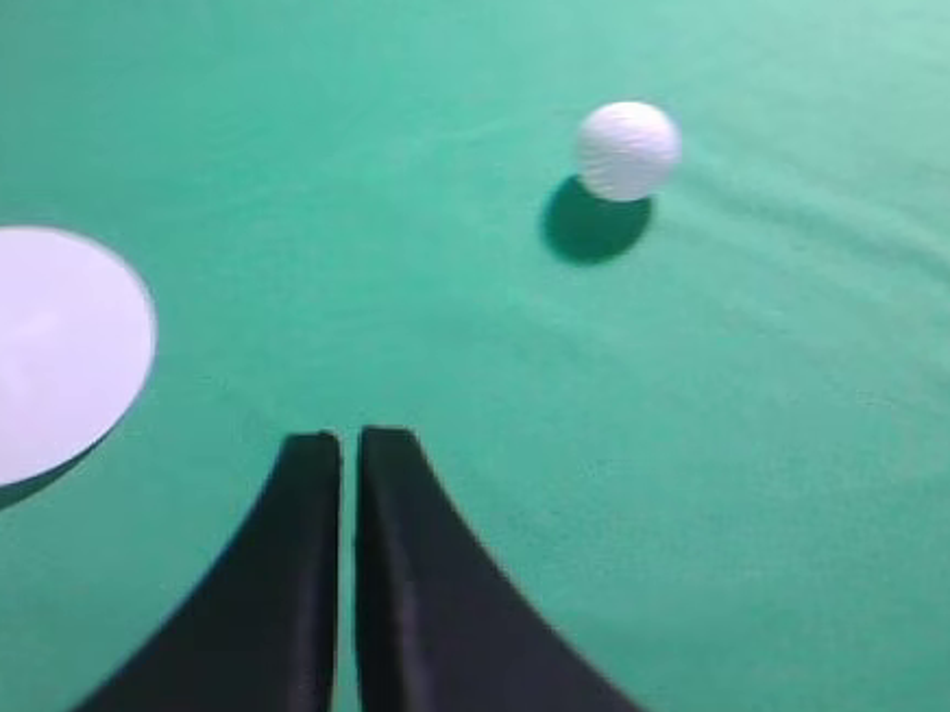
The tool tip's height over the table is 22 cm.
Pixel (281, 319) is 0 cm above the table.
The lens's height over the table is 33 cm.
